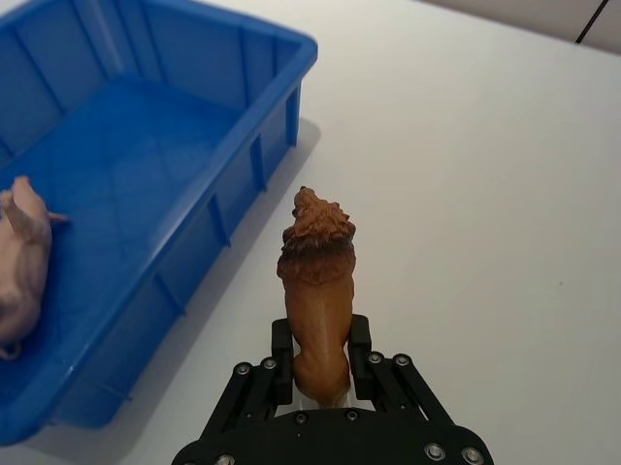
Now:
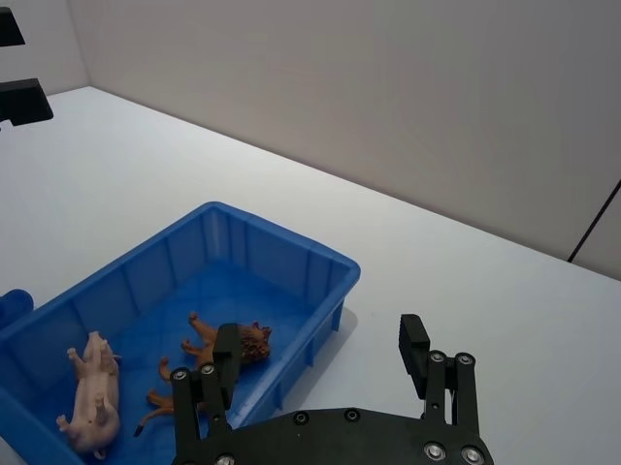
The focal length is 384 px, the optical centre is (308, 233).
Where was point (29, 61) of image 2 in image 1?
out of view
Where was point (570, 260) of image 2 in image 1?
[578, 40]
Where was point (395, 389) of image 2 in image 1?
[375, 206]
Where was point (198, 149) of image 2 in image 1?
out of view
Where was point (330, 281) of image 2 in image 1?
[276, 76]
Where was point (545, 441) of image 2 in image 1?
[556, 239]
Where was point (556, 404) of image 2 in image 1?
[567, 199]
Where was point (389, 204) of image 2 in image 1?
out of view
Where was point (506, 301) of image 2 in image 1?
[504, 94]
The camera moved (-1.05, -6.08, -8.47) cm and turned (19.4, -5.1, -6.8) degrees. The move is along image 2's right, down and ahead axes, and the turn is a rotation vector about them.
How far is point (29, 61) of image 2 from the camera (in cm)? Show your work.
Same point in image 1: out of view, so can't triangulate
Depth by eye: about 73.8 cm
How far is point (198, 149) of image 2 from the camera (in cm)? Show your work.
Same point in image 1: out of view, so can't triangulate
Depth by eye: about 64.8 cm
